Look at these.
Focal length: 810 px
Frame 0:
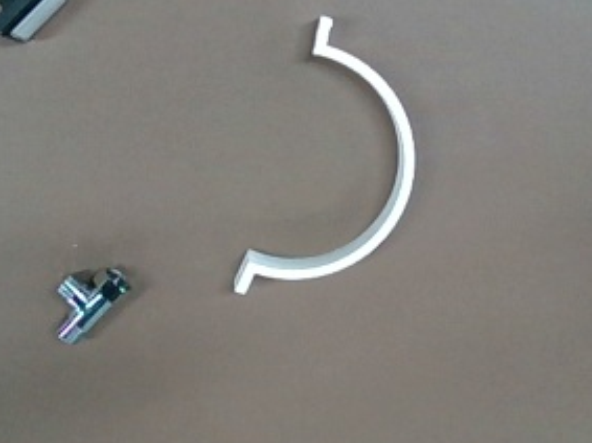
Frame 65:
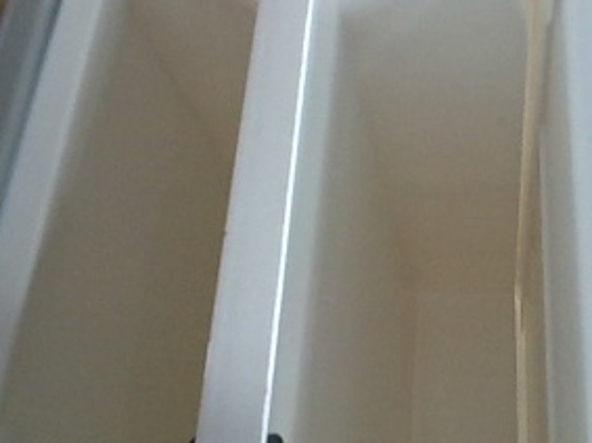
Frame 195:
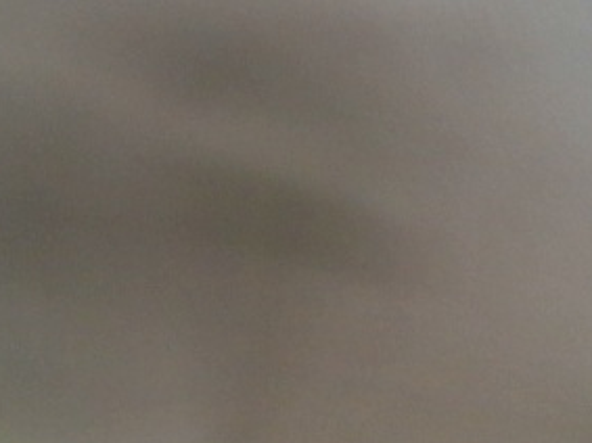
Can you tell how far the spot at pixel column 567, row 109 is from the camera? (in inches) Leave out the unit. 11.8
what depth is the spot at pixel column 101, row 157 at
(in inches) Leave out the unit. 13.4
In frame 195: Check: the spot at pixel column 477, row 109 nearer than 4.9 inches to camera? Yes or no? No.
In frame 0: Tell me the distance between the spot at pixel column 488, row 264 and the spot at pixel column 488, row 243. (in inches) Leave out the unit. 0.6
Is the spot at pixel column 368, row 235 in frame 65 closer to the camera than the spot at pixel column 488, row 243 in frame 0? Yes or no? Yes.
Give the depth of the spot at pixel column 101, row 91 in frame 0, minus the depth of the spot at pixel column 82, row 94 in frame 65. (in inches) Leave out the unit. 13.3
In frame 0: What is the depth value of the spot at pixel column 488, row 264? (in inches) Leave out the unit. 22.8
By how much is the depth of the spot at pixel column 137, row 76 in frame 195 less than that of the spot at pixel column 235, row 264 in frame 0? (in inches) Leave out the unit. 9.6
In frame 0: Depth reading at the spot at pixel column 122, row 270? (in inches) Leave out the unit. 22.3
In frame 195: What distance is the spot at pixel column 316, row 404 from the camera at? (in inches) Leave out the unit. 14.3
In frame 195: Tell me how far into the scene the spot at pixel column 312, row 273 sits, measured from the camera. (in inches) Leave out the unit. 13.4
